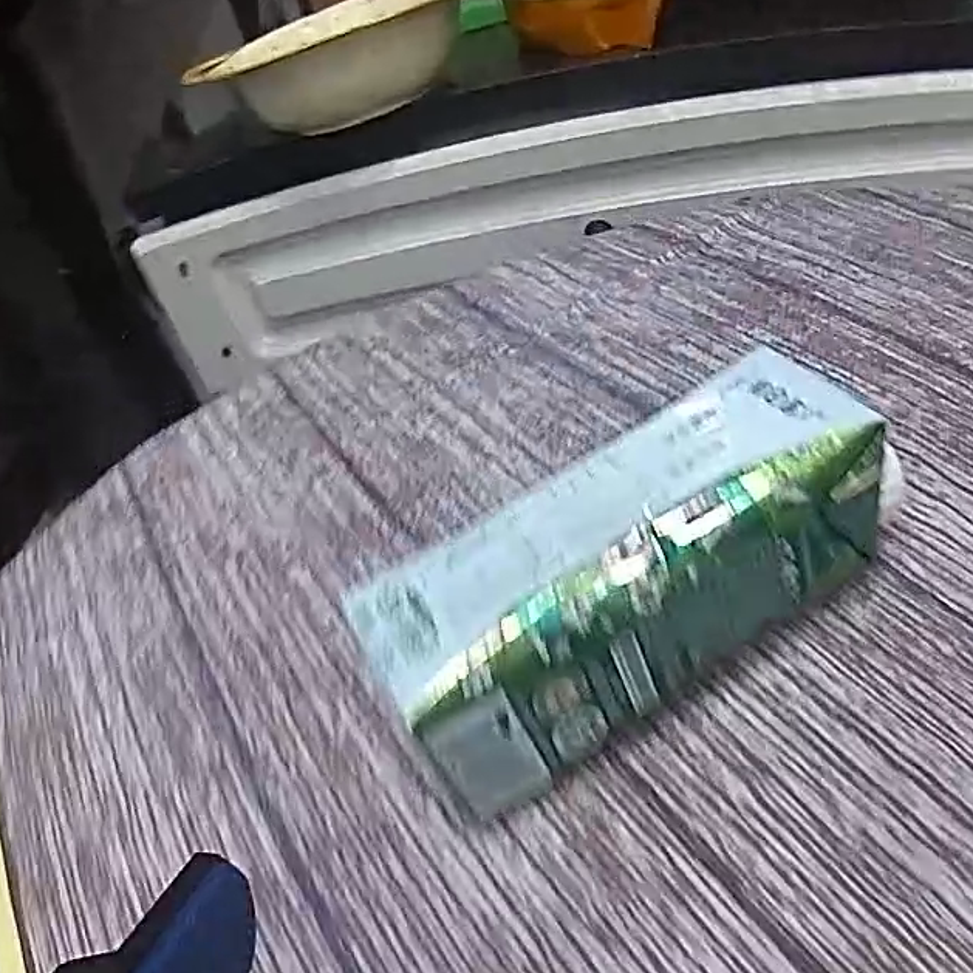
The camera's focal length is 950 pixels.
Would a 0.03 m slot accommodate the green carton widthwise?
no

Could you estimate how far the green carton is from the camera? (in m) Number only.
0.192

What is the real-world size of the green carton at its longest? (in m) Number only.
0.121

